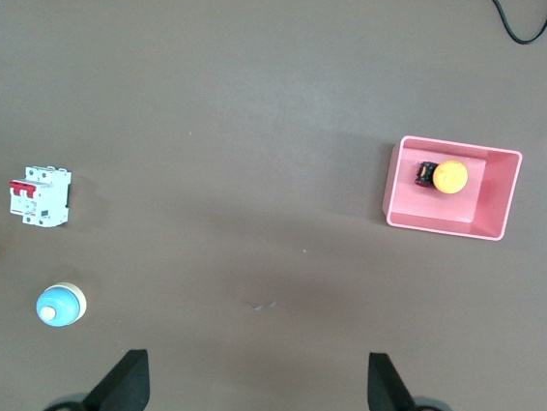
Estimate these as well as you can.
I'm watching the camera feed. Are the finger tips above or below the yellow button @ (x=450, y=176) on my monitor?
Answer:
below
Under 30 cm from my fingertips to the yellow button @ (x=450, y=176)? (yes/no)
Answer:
no
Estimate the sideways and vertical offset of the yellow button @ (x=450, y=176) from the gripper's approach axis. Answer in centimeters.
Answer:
right 20.3; up 8.5
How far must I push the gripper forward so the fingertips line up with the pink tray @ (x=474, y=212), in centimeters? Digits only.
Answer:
35.5
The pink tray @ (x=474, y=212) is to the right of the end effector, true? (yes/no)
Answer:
yes
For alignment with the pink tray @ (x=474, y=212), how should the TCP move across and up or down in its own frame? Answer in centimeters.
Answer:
right 27.3; up 3.7
